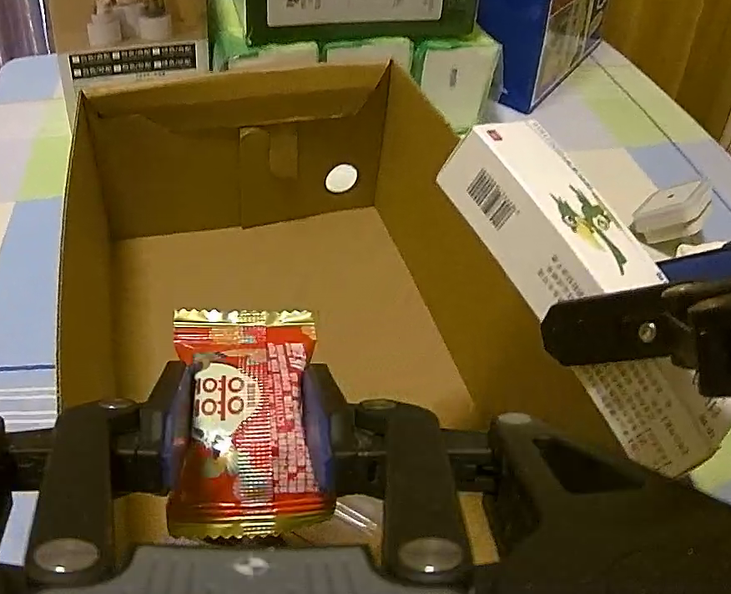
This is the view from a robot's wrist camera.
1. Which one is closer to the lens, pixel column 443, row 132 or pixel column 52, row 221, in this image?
Pixel column 443, row 132.
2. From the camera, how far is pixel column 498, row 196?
193mm.
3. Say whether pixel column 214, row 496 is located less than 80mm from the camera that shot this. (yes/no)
No.
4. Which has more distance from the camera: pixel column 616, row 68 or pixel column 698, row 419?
Pixel column 616, row 68.
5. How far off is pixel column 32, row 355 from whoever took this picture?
358mm.
